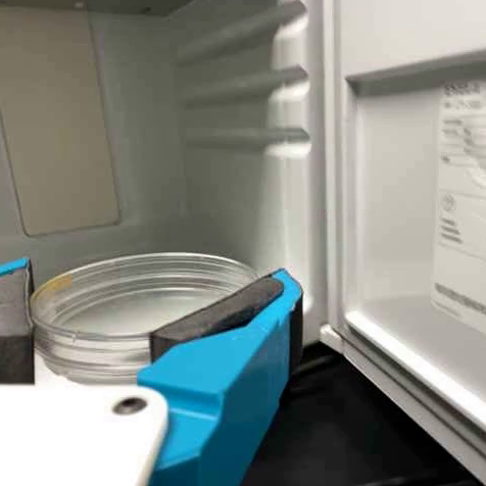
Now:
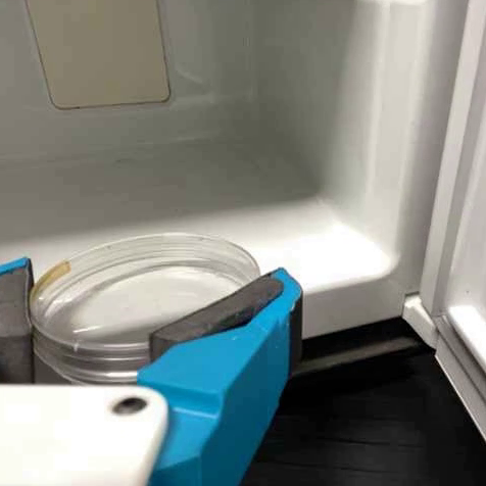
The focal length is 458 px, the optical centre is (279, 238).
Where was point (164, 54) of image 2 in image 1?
[116, 188]
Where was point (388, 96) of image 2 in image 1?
[290, 203]
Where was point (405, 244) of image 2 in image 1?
[315, 290]
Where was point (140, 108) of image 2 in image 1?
[96, 229]
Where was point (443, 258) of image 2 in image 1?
[338, 292]
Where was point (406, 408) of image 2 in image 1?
[334, 402]
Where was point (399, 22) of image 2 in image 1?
[290, 163]
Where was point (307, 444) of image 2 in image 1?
[274, 434]
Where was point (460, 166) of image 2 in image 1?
[337, 236]
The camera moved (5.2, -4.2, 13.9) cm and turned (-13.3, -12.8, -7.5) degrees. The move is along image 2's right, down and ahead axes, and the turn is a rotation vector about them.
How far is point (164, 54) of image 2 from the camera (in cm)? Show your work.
Match in image 1: (116, 188)
Lens distortion: small
Corrected for the turn = (116, 188) rotated by (13.3, 12.8, 7.5) degrees = (233, 66)
Shift in x = 233 - 164 = 69 px
Pixels from centre = 233 - 279 = -46 px
Depth = (focal length * move right - pixels from centre * move ahead) / shift = (458 * 5.2 - (-46) * 13.9) / 69 = (2381.6 - (-639.4)) / 69 = 3021 / 69 = 43.8 cm
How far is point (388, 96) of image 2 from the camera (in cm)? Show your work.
Match in image 1: (290, 203)
Lens distortion: small
Corrected for the turn = (290, 203) rotated by (13.3, 12.8, 7.5) degrees = (410, 98)
Shift in x = 410 - 388 = 22 px
Pixels from centre = 410 - 279 = 131 px
Depth = (focal length * move right - pixels from centre * move ahead) / shift = (458 * 5.2 - 131 * 13.9) / 22 = (2381.6 - 1820.9) / 22 = 560.7 / 22 = 25.5 cm
